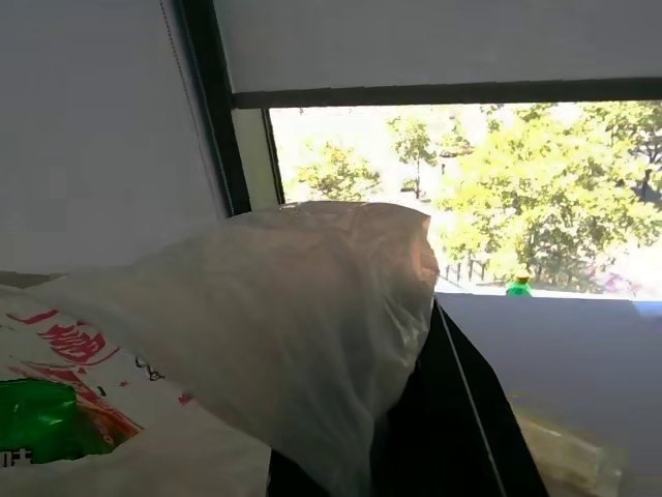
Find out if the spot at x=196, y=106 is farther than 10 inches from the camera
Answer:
Yep.
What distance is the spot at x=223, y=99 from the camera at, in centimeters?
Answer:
77.5 centimeters.
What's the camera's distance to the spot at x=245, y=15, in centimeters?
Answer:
72.3 centimeters.
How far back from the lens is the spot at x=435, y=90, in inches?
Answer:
27.4 inches.
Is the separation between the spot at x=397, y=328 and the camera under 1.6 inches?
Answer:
Nope.
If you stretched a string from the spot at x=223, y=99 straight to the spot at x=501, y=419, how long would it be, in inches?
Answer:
31.7 inches.
